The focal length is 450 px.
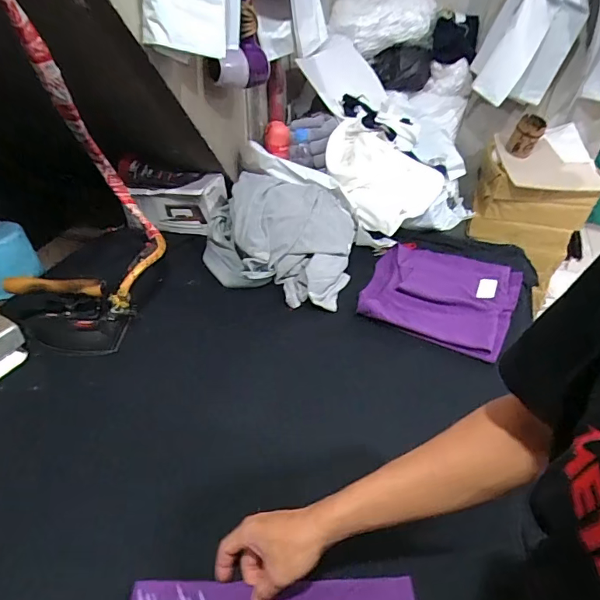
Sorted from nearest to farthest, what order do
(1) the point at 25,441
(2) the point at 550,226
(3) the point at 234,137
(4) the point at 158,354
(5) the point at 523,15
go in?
(1) the point at 25,441 → (4) the point at 158,354 → (3) the point at 234,137 → (5) the point at 523,15 → (2) the point at 550,226

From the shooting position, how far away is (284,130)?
113.7 centimetres

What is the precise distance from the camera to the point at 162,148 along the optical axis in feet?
3.354

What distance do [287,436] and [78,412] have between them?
34.3 centimetres

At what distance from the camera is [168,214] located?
1.081 m

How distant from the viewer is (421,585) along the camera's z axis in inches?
22.18

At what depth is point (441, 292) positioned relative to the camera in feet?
3.019

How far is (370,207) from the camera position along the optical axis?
1.063 meters

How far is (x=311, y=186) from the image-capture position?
1047 millimetres

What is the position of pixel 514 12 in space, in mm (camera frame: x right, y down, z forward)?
(617, -824, 1298)

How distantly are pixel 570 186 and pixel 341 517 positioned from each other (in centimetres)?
133.9

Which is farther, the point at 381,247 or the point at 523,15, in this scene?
the point at 523,15

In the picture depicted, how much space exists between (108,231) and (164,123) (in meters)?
0.356

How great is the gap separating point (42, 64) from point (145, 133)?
0.373m

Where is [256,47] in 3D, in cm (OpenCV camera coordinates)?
(-8.3, -48.6, 86.9)

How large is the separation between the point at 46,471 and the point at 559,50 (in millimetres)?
1667

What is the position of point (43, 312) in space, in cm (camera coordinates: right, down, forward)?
(-48.3, 2.3, 85.2)

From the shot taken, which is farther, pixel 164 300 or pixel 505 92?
pixel 505 92

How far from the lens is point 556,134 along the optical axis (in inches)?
59.11

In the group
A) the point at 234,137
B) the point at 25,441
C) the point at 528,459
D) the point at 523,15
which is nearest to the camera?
the point at 528,459

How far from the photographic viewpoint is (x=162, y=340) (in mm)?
870

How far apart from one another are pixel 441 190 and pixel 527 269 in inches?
11.02

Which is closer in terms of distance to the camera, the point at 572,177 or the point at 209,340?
the point at 209,340
